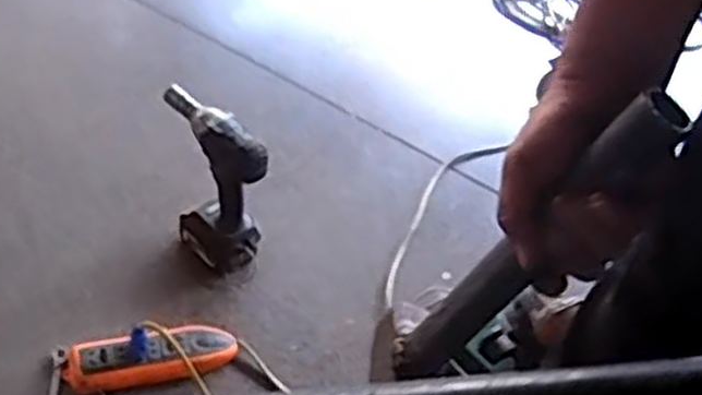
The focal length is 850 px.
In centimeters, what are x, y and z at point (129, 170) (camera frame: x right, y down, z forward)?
(-36.5, -4.4, 137.8)

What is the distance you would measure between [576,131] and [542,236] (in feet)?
0.211

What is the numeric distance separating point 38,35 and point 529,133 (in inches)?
55.44

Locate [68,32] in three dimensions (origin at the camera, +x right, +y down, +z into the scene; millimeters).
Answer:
(-577, -338, 1702)

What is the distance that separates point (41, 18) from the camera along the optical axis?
5.600 feet

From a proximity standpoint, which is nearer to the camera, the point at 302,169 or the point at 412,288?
the point at 412,288

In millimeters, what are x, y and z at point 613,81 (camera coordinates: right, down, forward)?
(151, -67, 511)

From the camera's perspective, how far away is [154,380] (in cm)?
111.6

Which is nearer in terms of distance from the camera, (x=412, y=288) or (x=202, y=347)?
(x=202, y=347)

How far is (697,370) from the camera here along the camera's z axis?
3.422ft

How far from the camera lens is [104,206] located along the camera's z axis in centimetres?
133.0

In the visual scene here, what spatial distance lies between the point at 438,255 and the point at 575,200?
934 mm

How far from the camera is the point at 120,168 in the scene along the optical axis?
1.382m

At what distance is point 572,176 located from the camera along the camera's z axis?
1.649 ft

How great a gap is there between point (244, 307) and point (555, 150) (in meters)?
0.819

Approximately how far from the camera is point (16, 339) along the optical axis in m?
1.161

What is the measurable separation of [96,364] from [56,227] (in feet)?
0.918

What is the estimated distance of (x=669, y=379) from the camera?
1040mm

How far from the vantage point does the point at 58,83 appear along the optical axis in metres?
1.601

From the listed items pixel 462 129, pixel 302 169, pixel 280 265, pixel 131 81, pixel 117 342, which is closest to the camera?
pixel 117 342

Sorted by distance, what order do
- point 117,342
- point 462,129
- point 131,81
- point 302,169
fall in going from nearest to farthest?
point 117,342 < point 302,169 < point 131,81 < point 462,129

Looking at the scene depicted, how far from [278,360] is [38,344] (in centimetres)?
34.0
